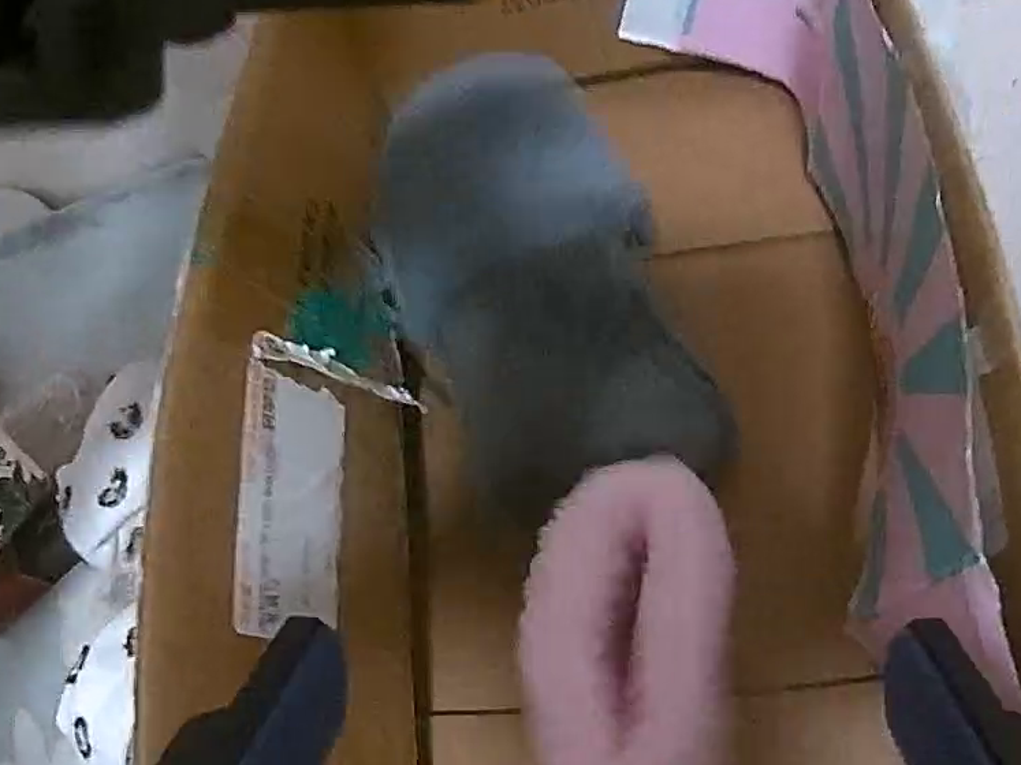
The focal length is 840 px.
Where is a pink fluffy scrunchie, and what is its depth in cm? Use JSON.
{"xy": [634, 568], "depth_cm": 17.3}
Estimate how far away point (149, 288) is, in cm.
30.1
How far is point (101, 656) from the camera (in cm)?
20.6
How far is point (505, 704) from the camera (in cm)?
21.0
